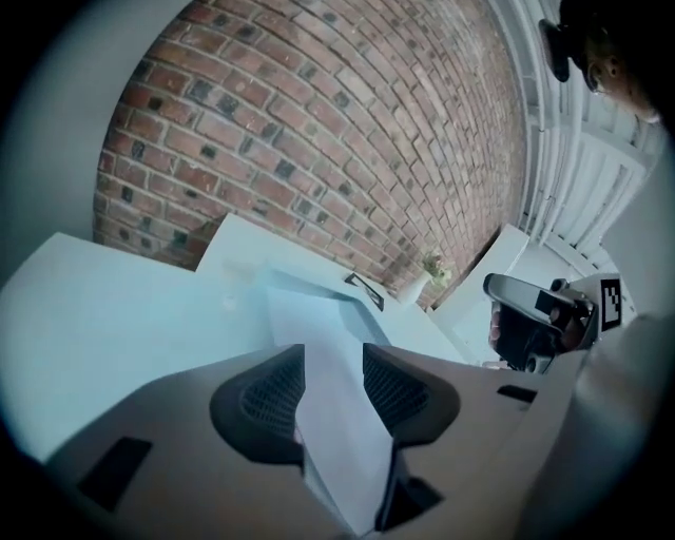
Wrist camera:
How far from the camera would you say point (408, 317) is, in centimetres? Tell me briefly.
From the lens, point (408, 317) is about 72.0 cm away.
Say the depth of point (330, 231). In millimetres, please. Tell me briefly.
Point (330, 231) is at a depth of 535 mm.
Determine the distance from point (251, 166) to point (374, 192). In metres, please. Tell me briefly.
Between point (251, 166) and point (374, 192), the distance is 0.386 m.
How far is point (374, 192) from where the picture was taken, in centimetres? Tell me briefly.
Point (374, 192) is at a depth of 51.0 cm.
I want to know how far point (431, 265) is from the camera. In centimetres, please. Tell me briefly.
Point (431, 265) is at a depth of 72.0 cm.
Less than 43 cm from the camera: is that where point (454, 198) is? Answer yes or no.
no
